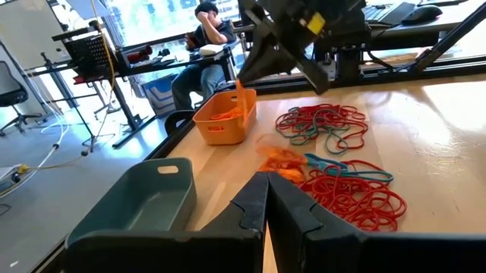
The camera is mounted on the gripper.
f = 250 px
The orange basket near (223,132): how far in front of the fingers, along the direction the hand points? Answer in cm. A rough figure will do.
34 centimetres
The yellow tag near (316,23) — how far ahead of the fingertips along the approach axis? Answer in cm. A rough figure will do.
24 centimetres
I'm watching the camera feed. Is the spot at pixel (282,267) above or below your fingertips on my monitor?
below
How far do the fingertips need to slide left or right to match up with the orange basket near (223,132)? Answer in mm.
left: 52 millimetres
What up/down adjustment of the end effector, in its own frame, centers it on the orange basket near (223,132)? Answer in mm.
down: 91 millimetres
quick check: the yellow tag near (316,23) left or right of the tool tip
right
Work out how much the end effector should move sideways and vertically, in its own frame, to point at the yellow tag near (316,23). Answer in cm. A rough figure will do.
right: 8 centimetres / up: 9 centimetres
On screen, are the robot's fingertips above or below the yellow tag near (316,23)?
below
